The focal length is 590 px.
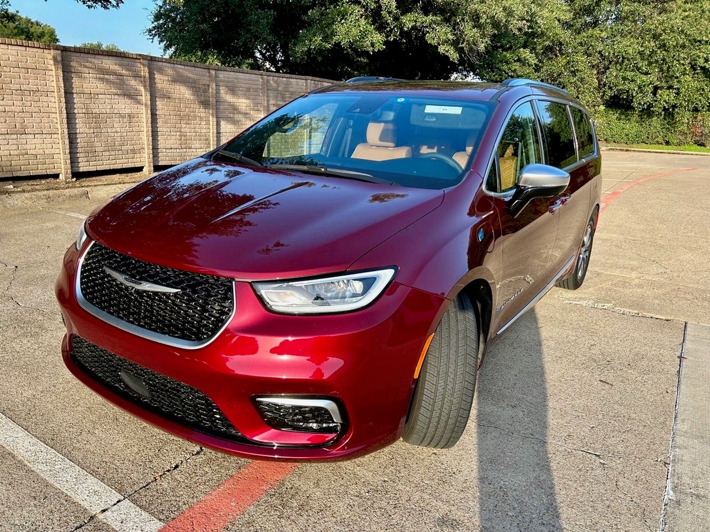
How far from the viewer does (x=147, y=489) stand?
242 cm

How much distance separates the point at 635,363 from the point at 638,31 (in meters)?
27.6

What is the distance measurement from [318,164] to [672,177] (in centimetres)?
1487

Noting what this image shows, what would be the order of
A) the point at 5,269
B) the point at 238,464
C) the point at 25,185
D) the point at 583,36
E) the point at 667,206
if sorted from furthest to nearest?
the point at 583,36, the point at 667,206, the point at 25,185, the point at 5,269, the point at 238,464

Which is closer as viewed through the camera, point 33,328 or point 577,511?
point 577,511

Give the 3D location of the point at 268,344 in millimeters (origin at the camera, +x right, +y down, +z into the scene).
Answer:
(-305, 277, 2102)

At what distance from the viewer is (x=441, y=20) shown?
60.9ft

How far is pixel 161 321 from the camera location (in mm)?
2232

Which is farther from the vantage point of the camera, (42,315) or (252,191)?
(42,315)

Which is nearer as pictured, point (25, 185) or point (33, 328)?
point (33, 328)

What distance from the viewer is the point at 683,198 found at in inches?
458

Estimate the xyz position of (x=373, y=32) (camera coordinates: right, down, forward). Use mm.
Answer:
(540, -6763, 17203)

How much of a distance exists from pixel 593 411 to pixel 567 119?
241cm

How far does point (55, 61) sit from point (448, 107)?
707 cm

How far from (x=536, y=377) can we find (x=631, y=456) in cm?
84

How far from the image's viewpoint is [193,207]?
2668mm

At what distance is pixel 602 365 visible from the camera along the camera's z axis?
388 cm

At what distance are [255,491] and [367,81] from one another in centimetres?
315

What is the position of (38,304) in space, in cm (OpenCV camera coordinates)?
(-231, 28, 433)

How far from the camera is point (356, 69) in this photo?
20.5 m

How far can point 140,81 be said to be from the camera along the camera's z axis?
9.75m

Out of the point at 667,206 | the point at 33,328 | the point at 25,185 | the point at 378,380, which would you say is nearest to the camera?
the point at 378,380

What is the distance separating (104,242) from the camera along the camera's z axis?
8.24 feet
